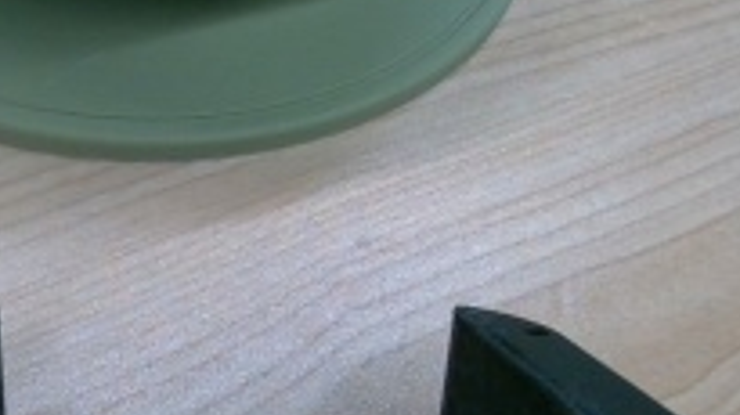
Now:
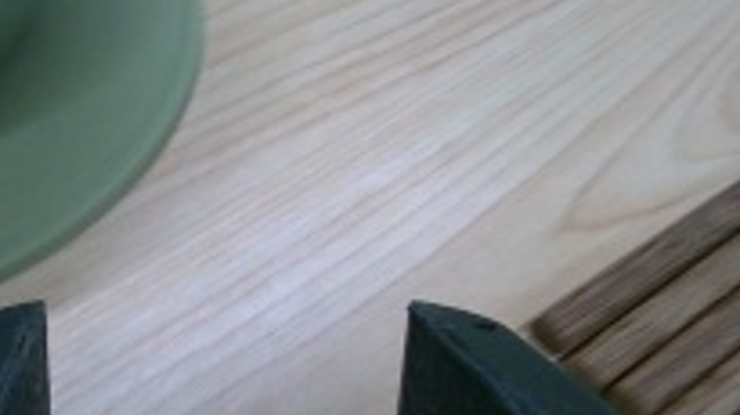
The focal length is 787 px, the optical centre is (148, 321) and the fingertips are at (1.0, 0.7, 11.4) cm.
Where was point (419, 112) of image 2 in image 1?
out of view
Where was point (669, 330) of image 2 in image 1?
out of view
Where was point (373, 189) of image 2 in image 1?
[719, 113]
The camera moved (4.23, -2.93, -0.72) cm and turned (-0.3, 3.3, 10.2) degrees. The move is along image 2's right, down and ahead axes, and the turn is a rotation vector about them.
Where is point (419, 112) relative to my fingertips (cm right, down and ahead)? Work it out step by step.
Match in image 1: out of view, so can't triangulate
Depth by eye ~ 16.2 cm
Right of the camera = (x - centre x) * depth / focal length = (419 - 148) * 16.2 / 787 = 5.6 cm
Down from the camera = (y - centre y) * depth / focal length = (112 - 321) * 16.2 / 787 = -4.3 cm
From the fingertips = (right, down, depth) - fingertips = (5.6, -4.3, 16.2) - (1.0, 0.7, 11.4) = (4.6, -5.0, 4.8) cm
Would closing now pinch that exact spot? no
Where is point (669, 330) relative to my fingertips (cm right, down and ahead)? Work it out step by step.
Match in image 1: out of view, so can't triangulate
Depth by eye ~ 13.2 cm
Right of the camera = (x - centre x) * depth / focal length = (669 - 148) * 13.2 / 787 = 8.7 cm
Down from the camera = (y - centre y) * depth / focal length = (330 - 321) * 13.2 / 787 = 0.2 cm
From the fingertips = (right, down, depth) - fingertips = (8.7, 0.2, 13.2) - (1.0, 0.7, 11.4) = (7.7, -0.5, 1.8) cm
Would closing now pinch that exact spot? no
